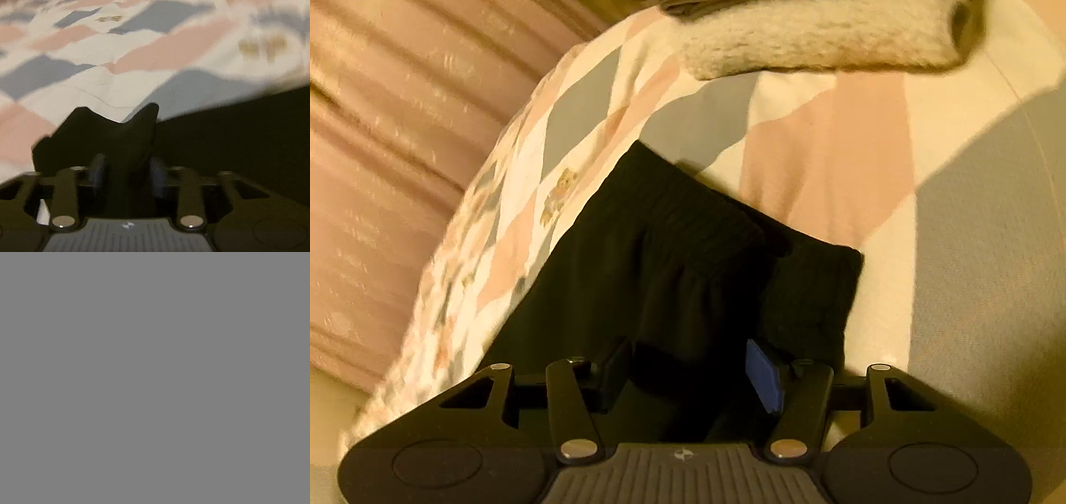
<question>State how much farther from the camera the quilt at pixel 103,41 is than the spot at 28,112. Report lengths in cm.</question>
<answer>11.2 cm</answer>
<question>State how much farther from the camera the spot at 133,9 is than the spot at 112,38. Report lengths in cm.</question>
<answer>6.6 cm</answer>
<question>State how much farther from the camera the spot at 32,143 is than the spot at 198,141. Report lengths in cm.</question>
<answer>4.4 cm</answer>
